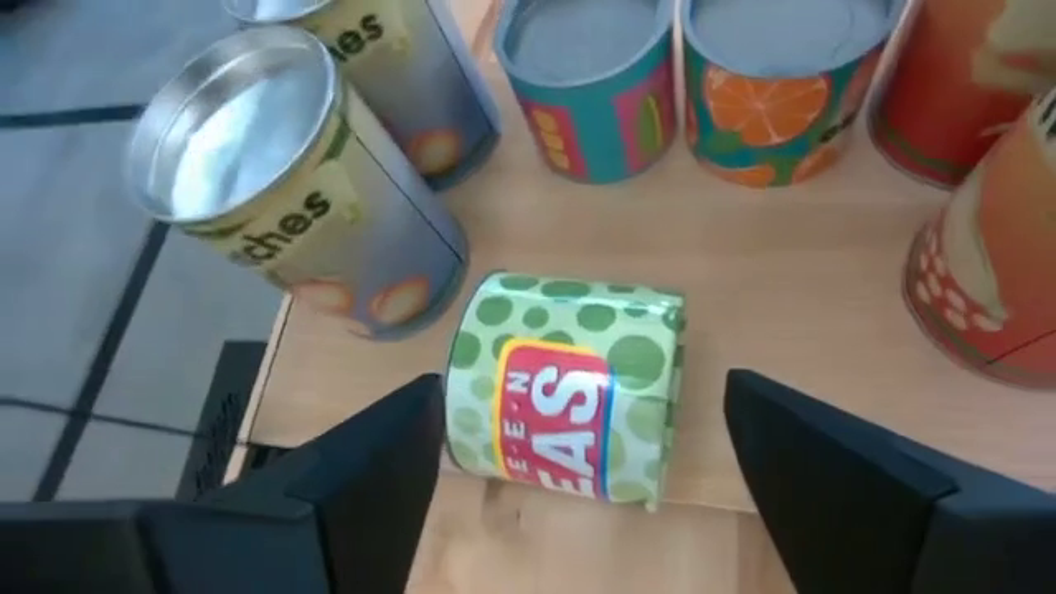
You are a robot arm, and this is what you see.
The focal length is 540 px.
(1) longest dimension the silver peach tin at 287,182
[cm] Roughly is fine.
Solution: Around 11cm
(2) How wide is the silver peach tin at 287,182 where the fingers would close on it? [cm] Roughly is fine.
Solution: Around 6cm
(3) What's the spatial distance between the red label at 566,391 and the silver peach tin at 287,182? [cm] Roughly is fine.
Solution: Around 9cm
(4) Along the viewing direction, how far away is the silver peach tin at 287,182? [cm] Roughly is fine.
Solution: Around 14cm
